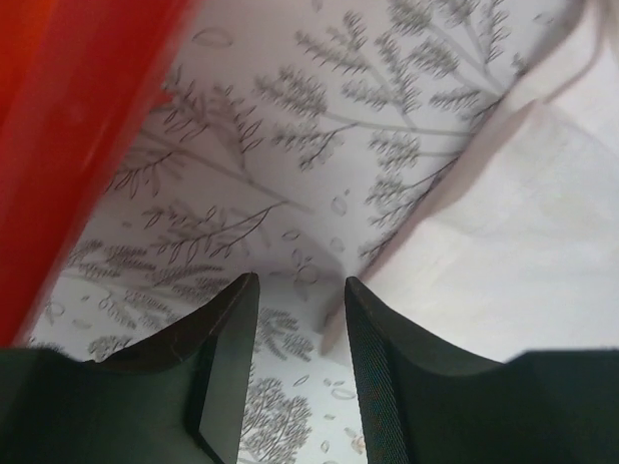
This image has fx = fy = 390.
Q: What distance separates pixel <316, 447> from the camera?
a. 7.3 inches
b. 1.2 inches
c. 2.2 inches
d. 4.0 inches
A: a. 7.3 inches
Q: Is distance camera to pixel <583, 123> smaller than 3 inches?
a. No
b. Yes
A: a. No
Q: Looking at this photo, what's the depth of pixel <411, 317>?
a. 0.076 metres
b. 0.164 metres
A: b. 0.164 metres
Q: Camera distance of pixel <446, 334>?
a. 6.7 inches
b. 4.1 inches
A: a. 6.7 inches
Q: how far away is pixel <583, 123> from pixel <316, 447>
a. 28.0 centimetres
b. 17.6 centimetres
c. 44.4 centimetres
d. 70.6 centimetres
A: b. 17.6 centimetres
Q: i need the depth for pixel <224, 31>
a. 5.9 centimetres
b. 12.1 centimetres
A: b. 12.1 centimetres
